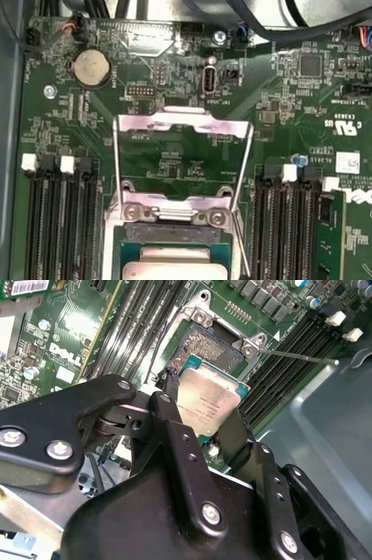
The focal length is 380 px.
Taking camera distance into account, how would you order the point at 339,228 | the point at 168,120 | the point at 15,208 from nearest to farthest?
the point at 168,120 → the point at 339,228 → the point at 15,208

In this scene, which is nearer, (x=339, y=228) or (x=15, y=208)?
(x=339, y=228)

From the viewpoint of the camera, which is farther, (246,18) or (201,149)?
(201,149)

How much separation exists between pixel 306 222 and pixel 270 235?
0.067ft

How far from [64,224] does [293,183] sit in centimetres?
12.7

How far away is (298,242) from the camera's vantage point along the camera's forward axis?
0.213 meters

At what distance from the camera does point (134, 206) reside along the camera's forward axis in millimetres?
205

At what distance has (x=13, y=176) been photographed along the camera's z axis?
207 millimetres

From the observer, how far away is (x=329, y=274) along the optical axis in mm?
193

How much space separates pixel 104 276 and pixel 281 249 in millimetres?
99

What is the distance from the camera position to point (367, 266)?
0.218 metres

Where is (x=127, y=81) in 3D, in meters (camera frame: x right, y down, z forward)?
(-0.033, -0.033, 0.216)

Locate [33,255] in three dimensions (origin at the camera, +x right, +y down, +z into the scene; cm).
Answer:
(-8.4, 6.4, 20.4)

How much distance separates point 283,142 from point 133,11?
0.393ft

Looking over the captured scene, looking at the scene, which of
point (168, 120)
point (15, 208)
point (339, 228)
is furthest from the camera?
point (15, 208)

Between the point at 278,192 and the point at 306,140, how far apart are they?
0.034 meters

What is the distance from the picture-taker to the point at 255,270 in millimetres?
213

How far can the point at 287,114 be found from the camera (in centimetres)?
22.0

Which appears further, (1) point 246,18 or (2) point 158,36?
(2) point 158,36

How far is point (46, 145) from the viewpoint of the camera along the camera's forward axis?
212mm

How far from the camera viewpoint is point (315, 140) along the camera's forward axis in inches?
8.66

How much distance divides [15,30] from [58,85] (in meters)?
0.038

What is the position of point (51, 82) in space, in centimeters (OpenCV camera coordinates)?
(-7.7, -3.3, 21.4)
